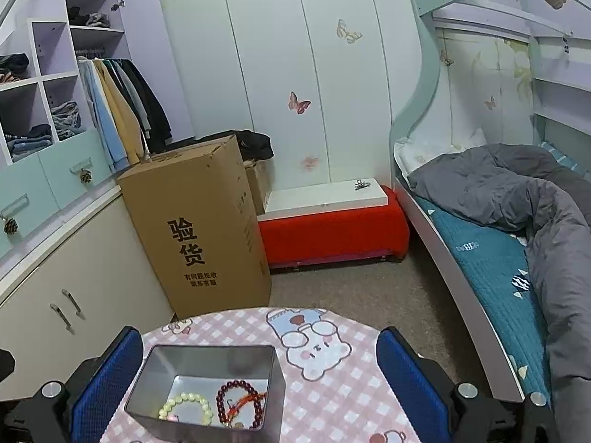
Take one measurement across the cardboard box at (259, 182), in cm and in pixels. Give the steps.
True size ≈ 24.9 cm
Opposite edges: (254, 160), (265, 206)
Size in the image = √((265 − 254)² + (206 − 160)²) = 47 px
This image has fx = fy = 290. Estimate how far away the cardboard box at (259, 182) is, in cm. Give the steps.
Distance from the camera = focal length × true size ÷ size in the image = 290 × 24.9 ÷ 47 = 153.6 cm
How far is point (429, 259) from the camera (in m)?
1.446
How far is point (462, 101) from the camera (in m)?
1.226
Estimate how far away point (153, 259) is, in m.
1.230
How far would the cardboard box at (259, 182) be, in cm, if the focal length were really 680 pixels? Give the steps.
Distance from the camera = focal length × true size ÷ size in the image = 680 × 24.9 ÷ 47 = 360.3 cm
